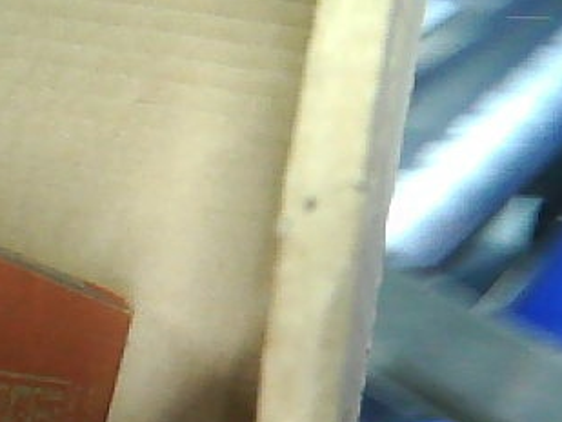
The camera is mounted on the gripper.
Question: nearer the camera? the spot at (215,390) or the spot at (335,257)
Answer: the spot at (335,257)

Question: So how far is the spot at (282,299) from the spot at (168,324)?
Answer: 187mm

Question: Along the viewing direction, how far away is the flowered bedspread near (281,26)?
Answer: This image doesn't seem to have a flowered bedspread in it.

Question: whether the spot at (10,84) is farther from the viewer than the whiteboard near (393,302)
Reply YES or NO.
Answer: The camera can't see the whiteboard from here.

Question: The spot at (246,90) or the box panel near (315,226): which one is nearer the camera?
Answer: the box panel near (315,226)

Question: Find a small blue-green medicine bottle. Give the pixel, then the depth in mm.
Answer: This image doesn't seem to have a small blue-green medicine bottle in it.

